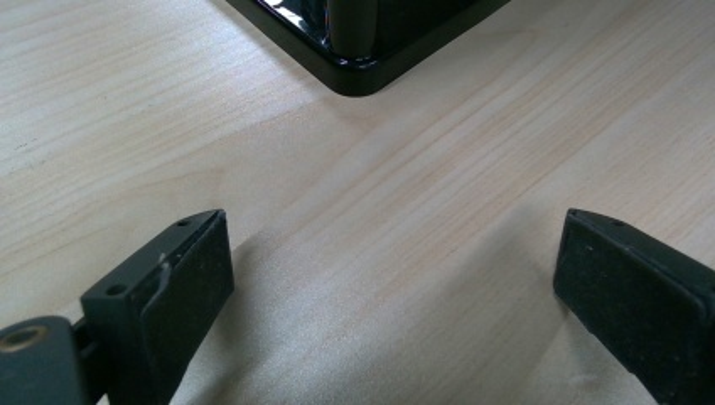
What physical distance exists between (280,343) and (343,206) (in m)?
0.042

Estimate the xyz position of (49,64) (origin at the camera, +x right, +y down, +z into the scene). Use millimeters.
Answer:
(-115, -51, 135)

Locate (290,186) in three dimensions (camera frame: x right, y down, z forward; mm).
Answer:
(-21, -5, 113)

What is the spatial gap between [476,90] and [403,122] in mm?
31

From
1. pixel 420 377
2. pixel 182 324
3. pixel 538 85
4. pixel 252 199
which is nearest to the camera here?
pixel 182 324

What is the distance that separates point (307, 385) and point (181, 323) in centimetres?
3.7

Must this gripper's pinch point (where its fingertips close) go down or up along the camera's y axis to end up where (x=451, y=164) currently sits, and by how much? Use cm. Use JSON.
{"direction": "up", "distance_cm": 2.0}

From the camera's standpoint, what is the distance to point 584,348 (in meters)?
0.093

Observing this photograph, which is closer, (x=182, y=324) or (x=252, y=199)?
(x=182, y=324)

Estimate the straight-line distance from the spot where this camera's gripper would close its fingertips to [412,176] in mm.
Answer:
17

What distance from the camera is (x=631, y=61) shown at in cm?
13.9

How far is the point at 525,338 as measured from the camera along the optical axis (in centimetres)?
9.4

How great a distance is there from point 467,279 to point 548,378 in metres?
0.030

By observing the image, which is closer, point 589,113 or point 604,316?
point 604,316

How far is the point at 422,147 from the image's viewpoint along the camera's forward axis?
120 millimetres

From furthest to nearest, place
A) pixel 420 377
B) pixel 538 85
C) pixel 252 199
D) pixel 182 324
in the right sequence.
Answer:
1. pixel 538 85
2. pixel 252 199
3. pixel 420 377
4. pixel 182 324

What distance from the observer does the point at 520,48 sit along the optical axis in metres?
0.142

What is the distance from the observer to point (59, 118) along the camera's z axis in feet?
0.407

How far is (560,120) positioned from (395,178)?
0.206 ft

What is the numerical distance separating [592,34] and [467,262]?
11.4 centimetres

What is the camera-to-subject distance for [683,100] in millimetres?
130

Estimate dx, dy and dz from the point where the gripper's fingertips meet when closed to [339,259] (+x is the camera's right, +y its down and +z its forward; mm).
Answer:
(-15, 8, -11)

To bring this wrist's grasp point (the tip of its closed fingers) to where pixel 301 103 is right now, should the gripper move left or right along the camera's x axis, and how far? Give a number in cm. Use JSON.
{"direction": "left", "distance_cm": 3.0}

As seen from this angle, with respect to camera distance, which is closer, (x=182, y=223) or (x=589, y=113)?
(x=182, y=223)

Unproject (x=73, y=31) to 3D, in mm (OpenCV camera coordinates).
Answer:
(-113, -68, 144)

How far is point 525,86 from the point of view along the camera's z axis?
132 mm

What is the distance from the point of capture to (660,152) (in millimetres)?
120
